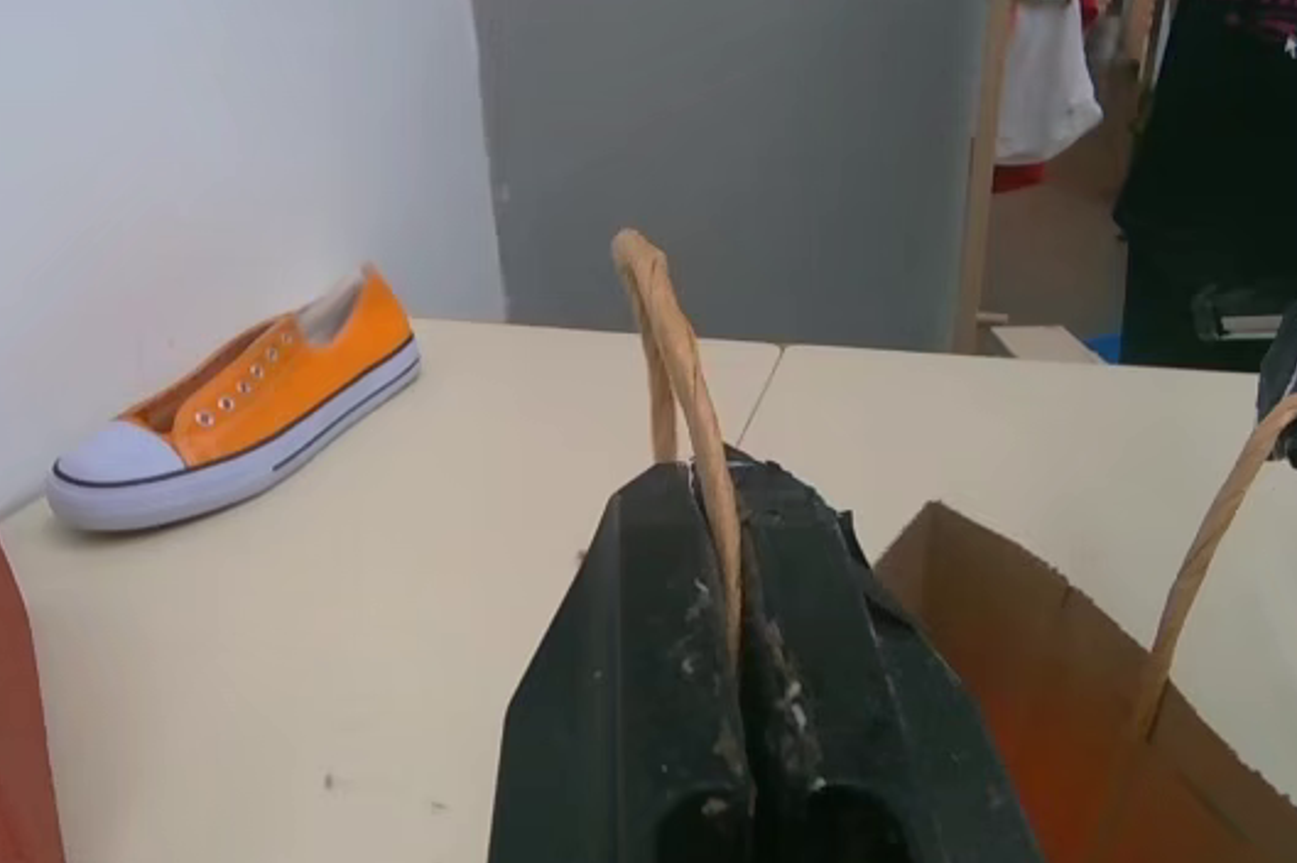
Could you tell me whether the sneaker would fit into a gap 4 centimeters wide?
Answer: No.
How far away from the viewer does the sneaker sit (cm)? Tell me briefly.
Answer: Looks like 53 centimeters.
